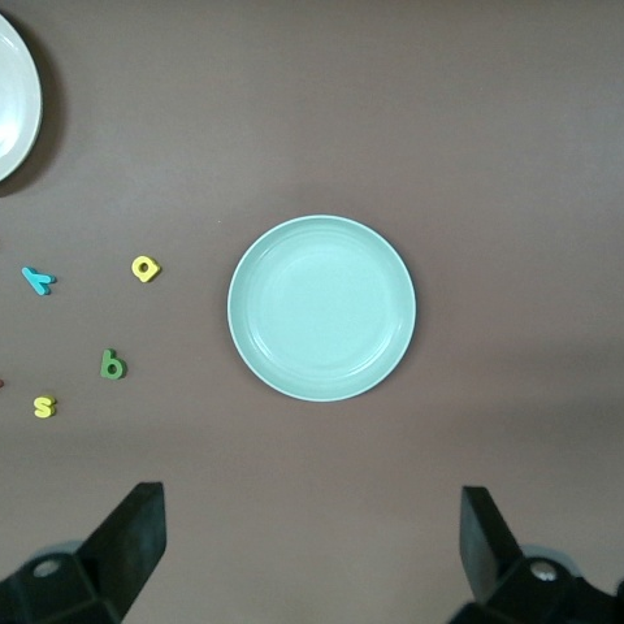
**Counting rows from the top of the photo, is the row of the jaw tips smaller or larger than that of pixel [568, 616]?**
smaller

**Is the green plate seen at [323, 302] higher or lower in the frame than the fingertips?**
higher

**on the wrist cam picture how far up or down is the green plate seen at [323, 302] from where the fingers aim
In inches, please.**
1.1 up

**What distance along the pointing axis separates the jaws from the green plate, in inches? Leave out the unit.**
15.5

